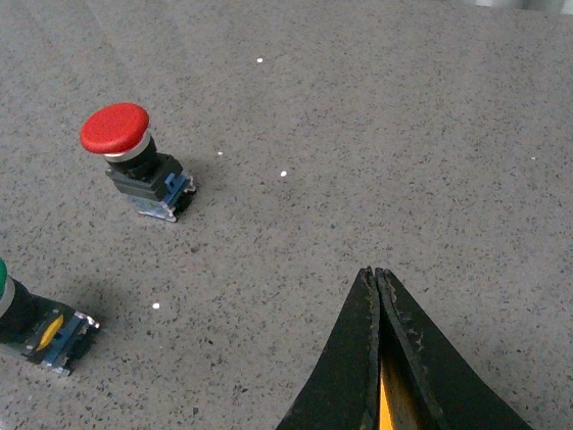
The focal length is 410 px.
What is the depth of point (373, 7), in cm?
42.2
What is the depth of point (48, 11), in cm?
48.1
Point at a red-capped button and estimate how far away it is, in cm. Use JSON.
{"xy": [114, 129], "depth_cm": 22.2}
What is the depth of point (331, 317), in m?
0.227
